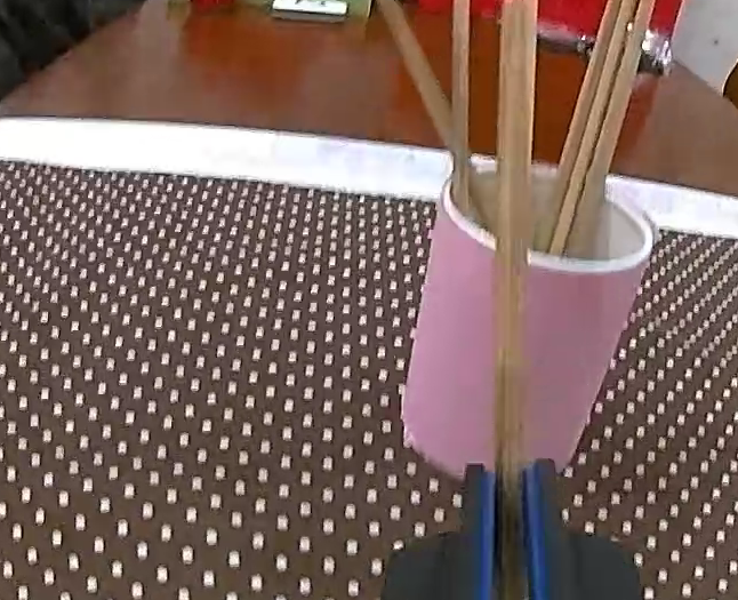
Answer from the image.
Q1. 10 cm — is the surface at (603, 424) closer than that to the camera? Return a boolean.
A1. False

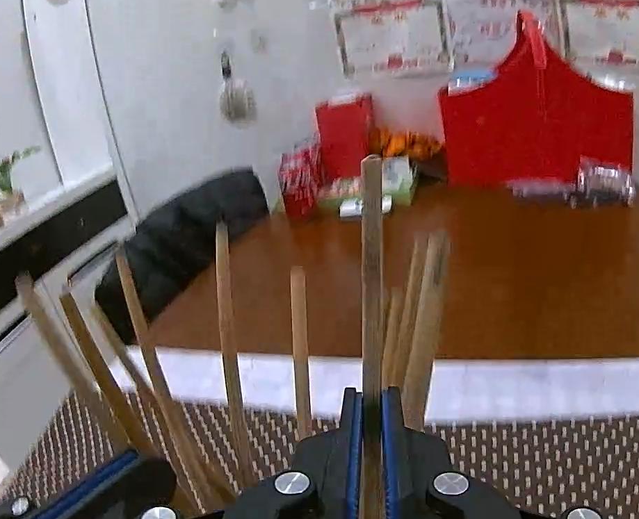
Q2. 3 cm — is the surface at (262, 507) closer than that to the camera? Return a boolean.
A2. False

